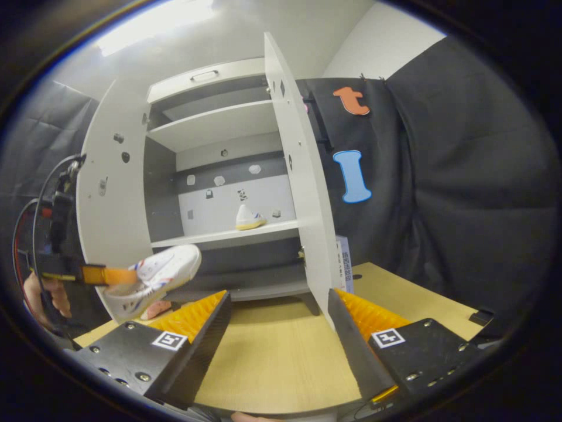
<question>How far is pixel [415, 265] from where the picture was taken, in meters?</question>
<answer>0.92</answer>
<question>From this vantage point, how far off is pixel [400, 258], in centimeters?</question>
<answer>92</answer>
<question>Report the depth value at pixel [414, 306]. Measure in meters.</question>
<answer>0.38</answer>
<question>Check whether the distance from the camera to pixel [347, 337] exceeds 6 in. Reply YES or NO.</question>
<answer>NO.</answer>
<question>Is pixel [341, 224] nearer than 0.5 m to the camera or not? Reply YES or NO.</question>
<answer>NO.</answer>
